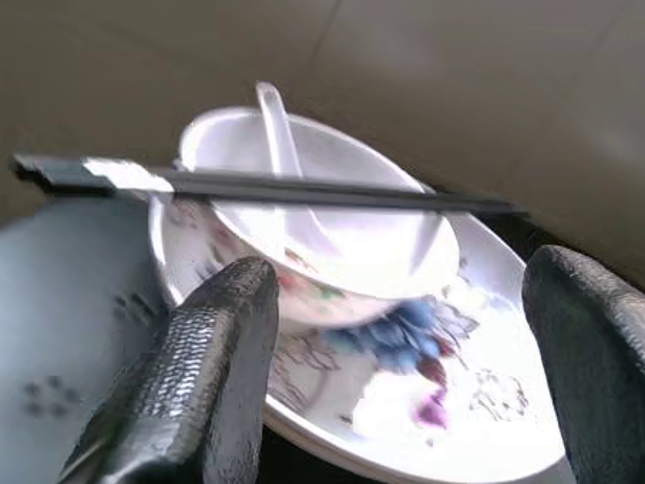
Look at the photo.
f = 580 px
how far away is point x=190, y=389 from point x=350, y=305
Give it in centimeters. Round it. Answer in JSON.
Answer:
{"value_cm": 17}
Estimate depth: point x=321, y=164. Give it in centimeters. Round it. Answer in JSON.
Answer:
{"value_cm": 30}
Give me the difference in range between point x=9, y=120 and point x=114, y=252, the first being farther. Give it in centimeters. Round it. Answer in JSON.
Answer:
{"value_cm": 18}
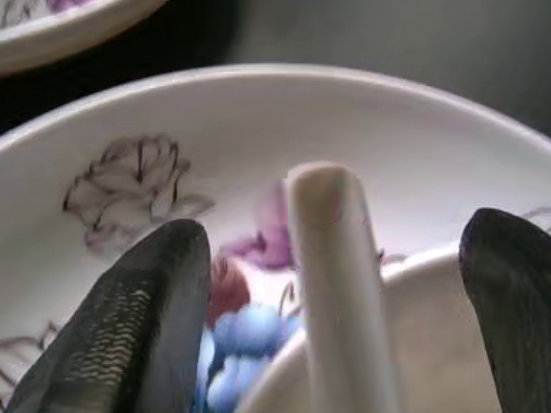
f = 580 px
how far away is point x=278, y=121 from point x=443, y=121
Give it in centimeters. Round it. Answer in JSON.
Answer:
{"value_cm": 4}
Estimate depth: point x=278, y=121. Give it in centimeters. Round it. Answer in JSON.
Answer:
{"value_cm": 16}
Give me the difference in range between point x=328, y=13 and point x=256, y=311, the first being farther. Give it in centimeters. Round it. Answer in JSON.
Answer:
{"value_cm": 8}
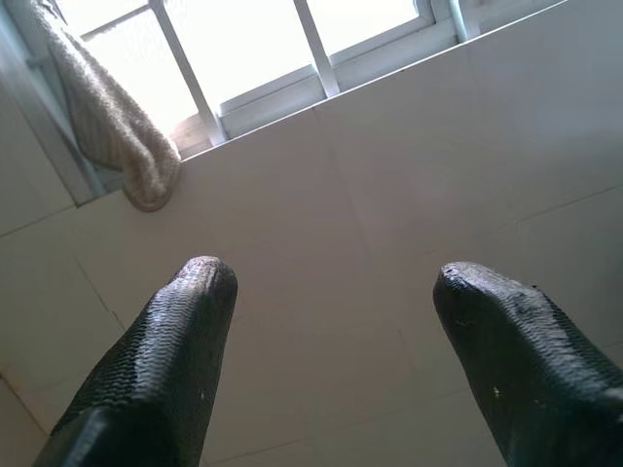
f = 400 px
how far away is point x=530, y=79 from point x=83, y=159
Give it in centimeters. Round it. Answer in JSON.
Answer:
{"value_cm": 59}
Estimate depth: point x=164, y=372. Give it in centimeters. Round it. Answer in JSON.
Answer:
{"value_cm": 6}
Give me the difference in range between point x=390, y=170 and point x=166, y=364, the first being farther. Give it in centimeters. Round it. Answer in JSON.
Answer:
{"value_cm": 43}
